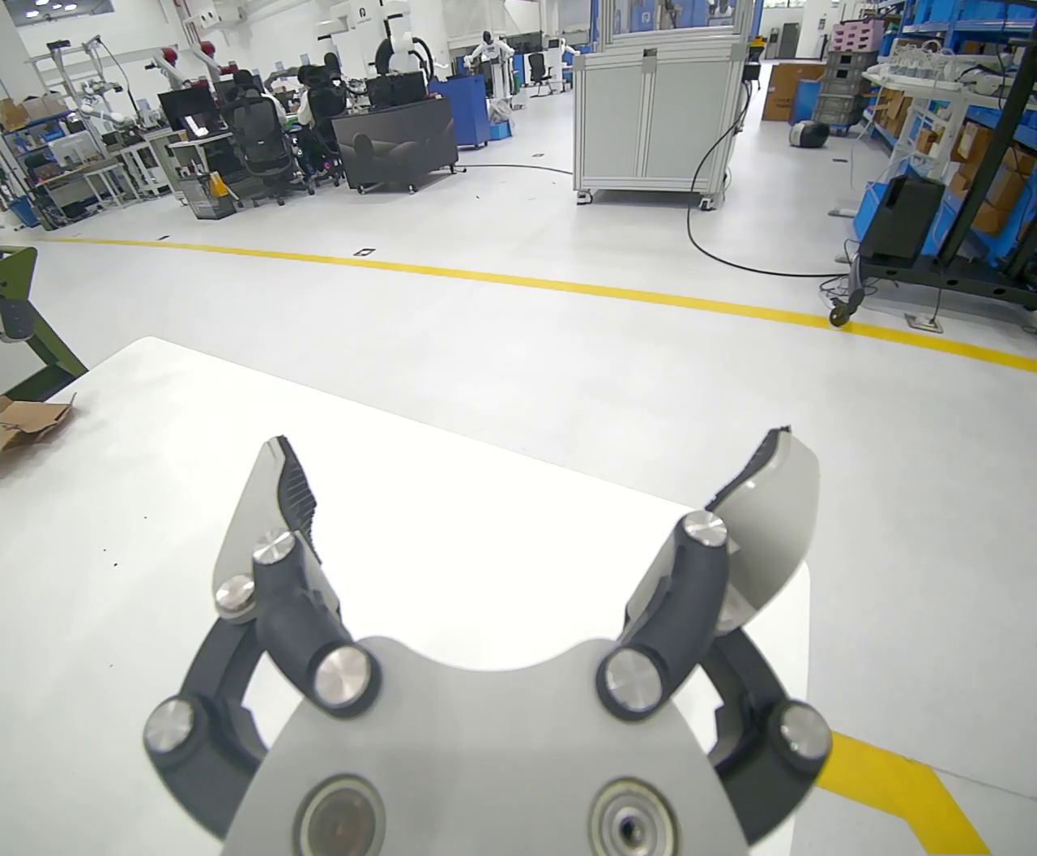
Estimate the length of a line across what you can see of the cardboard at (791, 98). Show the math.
True span: about 57.1 cm
Endpoints: (788, 119), (799, 62)
Apparent span = sqrt((799 - 788)^2 + (119 - 62)^2) = 58 px
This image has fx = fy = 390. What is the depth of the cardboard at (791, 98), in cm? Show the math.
Depth = focal length * true span / apparent span = 390 * 57.1 / 58 = 383.9 cm
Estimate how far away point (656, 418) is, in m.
1.214
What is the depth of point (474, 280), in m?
2.034
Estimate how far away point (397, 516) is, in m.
0.348
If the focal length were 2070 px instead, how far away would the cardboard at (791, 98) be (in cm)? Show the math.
Depth = focal length * true span / apparent span = 2070 * 57.1 / 58 = 2037.9 cm
